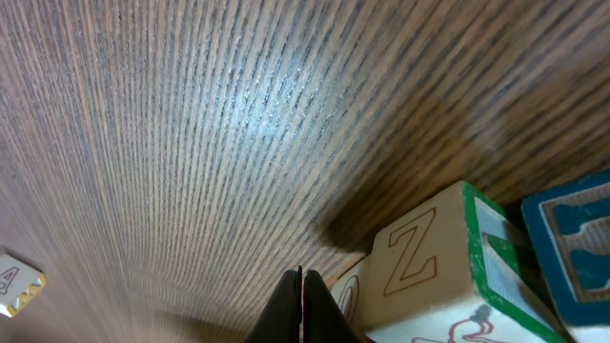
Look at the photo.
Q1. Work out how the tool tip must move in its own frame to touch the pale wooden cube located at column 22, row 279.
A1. 20.9 cm to the left, 9.7 cm down and 10.0 cm forward.

